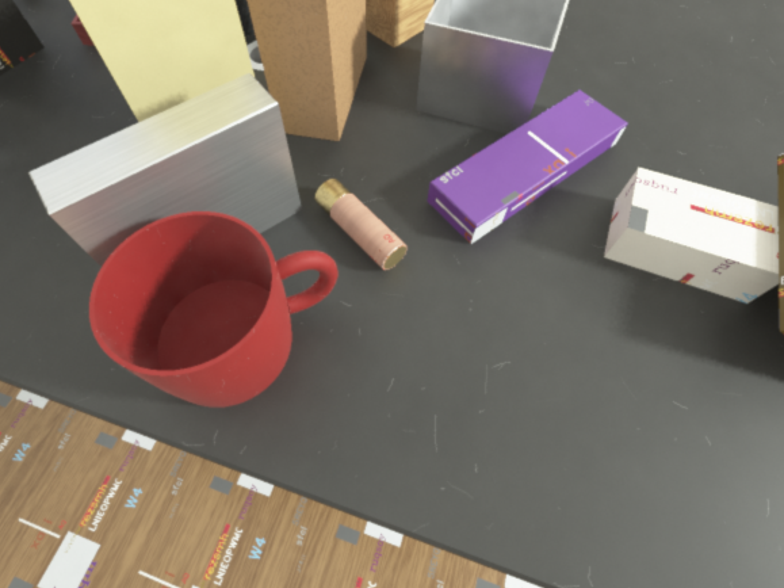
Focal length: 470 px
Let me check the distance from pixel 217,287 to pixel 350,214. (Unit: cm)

9.4 centimeters

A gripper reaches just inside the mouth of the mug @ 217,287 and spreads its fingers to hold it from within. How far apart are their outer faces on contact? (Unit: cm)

8.0 centimeters

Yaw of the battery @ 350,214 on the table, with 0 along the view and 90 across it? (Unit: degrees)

45°

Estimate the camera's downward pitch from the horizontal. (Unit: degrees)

63°

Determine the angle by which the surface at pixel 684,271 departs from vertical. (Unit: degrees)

0°

